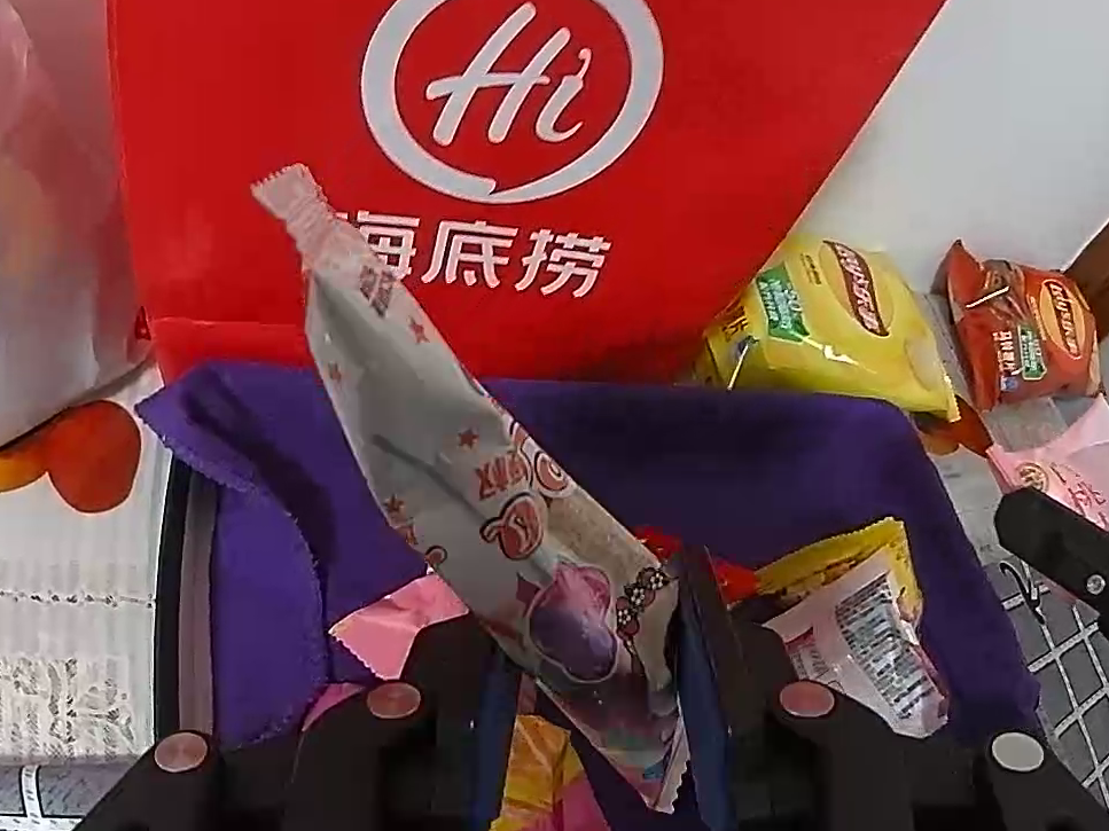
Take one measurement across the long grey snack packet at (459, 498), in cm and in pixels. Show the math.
True span: about 2.0 cm
Edge pixels: (410, 543), (530, 436)
Apparent span = sqrt((530 - 410)^2 + (543 - 436)^2) = 161 px
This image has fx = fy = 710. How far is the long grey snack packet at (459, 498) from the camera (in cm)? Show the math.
Distance from the camera = focal length * true span / apparent span = 710 * 2.0 / 161 = 8.8 cm
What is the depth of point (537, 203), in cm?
21.8
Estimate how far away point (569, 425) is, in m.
0.283
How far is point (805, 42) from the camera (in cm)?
18.2
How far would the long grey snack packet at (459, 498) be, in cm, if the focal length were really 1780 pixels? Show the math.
Distance from the camera = focal length * true span / apparent span = 1780 * 2.0 / 161 = 22.1 cm
